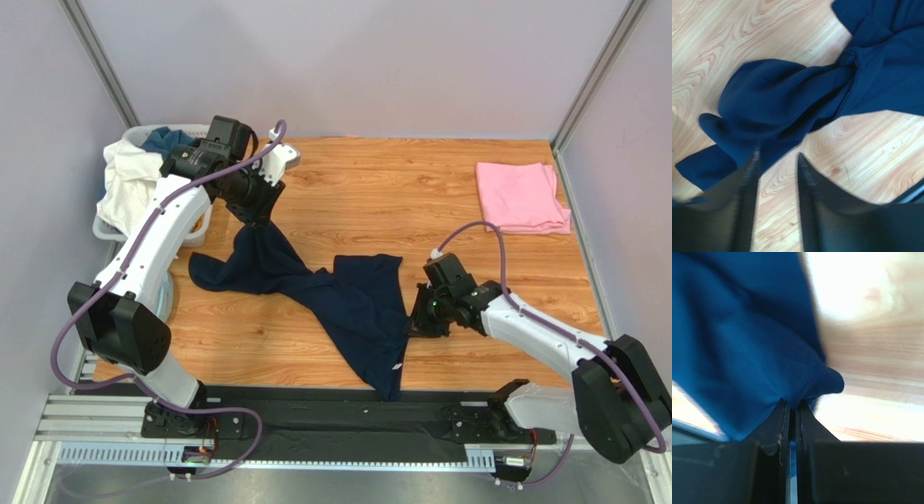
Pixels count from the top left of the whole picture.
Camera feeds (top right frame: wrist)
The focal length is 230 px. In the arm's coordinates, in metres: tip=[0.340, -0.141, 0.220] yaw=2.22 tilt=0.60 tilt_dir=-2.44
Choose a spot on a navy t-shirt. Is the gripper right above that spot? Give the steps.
Navy t-shirt: pixel (783, 100)
Going straight down, the gripper lands at: (783, 108)
Offset right in the picture ≈ 0.001 m
Offset up in the picture ≈ 0.012 m
Picture right, in the arm's axes = (cos(yaw), sin(yaw)) = (cos(2.22), sin(2.22)) = (-0.605, 0.797)
Picture up, in the arm's axes = (-sin(yaw), cos(yaw)) = (-0.797, -0.605)
Move = offset right · picture right + offset up · picture up = 0.001 · (-0.605, 0.797) + 0.012 · (-0.797, -0.605) = (-0.010, -0.006) m
Target = tip + move = (0.340, -0.141) + (-0.010, -0.006) = (0.330, -0.147) m
Length of the move = √((-0.010)² + (-0.006)²) = 0.012 m
Lined up (within 0.02 m)? 0.012 < 0.02, so yes
